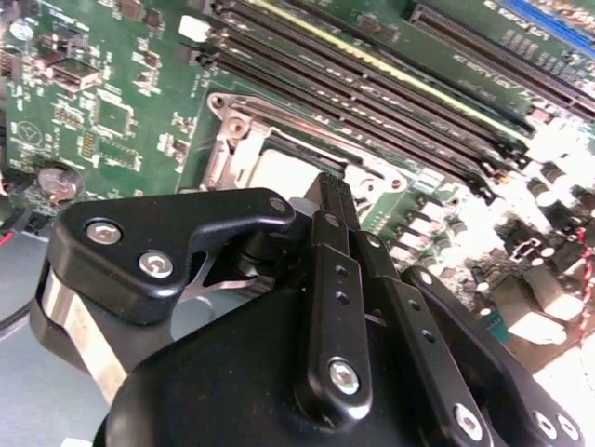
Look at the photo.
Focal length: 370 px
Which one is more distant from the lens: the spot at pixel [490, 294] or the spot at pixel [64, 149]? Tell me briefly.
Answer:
That would be the spot at pixel [490, 294].
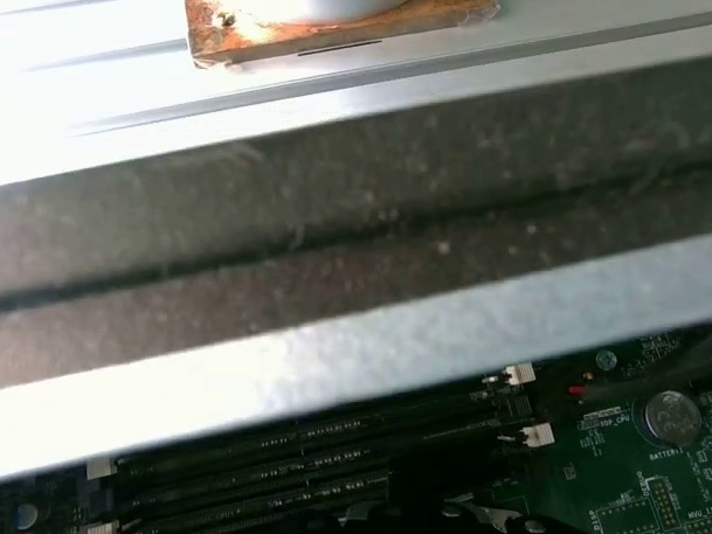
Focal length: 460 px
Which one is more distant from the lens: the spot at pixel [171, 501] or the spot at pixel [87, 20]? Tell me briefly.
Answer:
That would be the spot at pixel [87, 20].
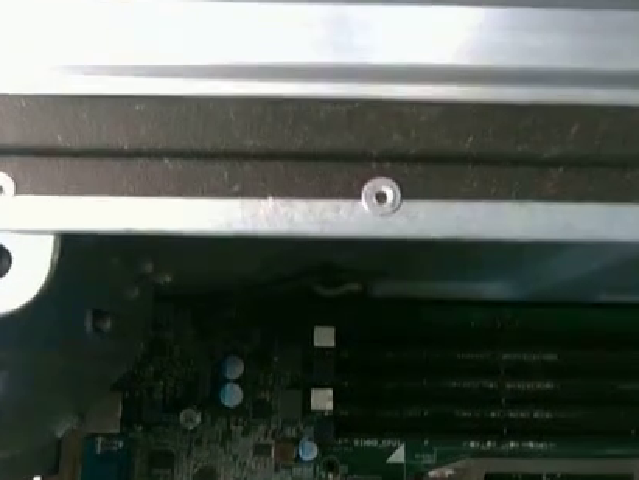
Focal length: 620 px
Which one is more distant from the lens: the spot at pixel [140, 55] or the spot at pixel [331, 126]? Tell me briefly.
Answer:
That would be the spot at pixel [140, 55].
